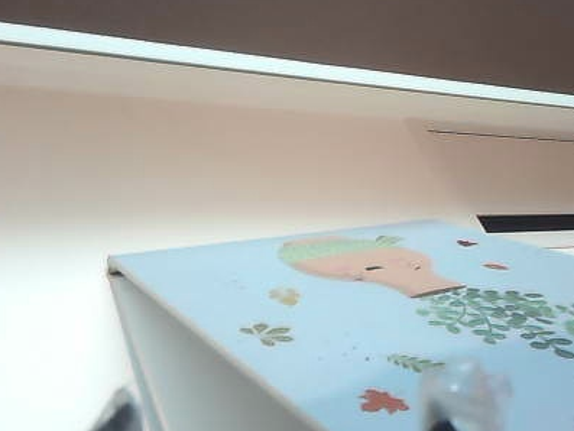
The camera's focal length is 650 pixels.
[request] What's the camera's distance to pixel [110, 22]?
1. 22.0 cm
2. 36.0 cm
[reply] 2.
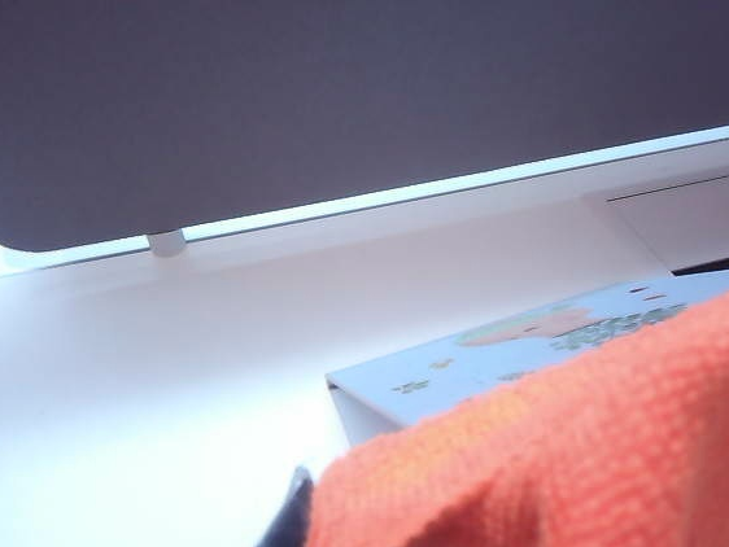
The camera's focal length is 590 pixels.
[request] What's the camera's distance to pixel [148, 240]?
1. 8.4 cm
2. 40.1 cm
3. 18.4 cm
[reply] 2.
